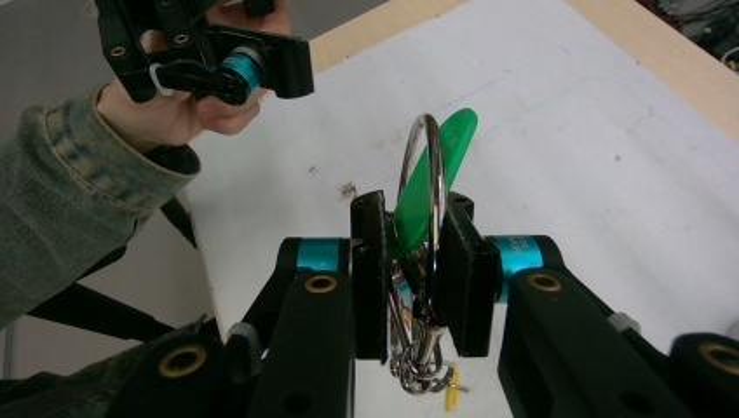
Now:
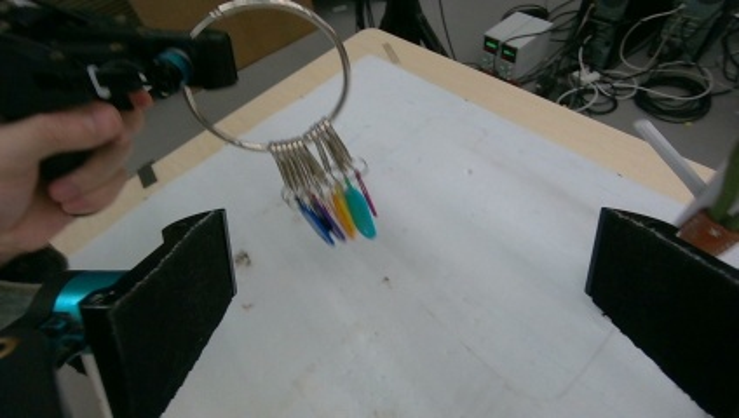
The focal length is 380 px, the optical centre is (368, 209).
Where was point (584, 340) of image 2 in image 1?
hidden
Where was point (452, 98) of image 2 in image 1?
[621, 57]
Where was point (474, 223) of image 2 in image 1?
[607, 221]
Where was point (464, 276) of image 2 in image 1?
[579, 275]
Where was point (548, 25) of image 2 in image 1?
out of view
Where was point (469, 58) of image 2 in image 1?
out of view
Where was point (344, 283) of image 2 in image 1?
hidden
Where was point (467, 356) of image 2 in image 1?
hidden
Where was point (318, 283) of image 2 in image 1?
hidden
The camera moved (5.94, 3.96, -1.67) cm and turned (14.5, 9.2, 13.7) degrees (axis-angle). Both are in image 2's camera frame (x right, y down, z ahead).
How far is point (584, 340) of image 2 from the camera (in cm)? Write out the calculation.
Match in image 1: hidden, so can't triangulate
Estimated depth ~ 29.6 cm
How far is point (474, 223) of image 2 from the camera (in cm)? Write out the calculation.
Match in image 1: (607, 221)
Lens distortion: small
With the camera's turn undone = (607, 221) rotated by (-14.5, -9.2, -13.7) degrees = (541, 267)
Parallax in x = 541 - 474 = 67 px
Pixels from centre = 541 - 368 = 173 px
Depth = (focal length * move right - pixels from centre * move ahead) / parallax = (380 * 5.94 - 173 * (-1.67)) / 67 = (2257.2 - (-288.91)) / 67 = 2546.11 / 67 = 38.0 cm
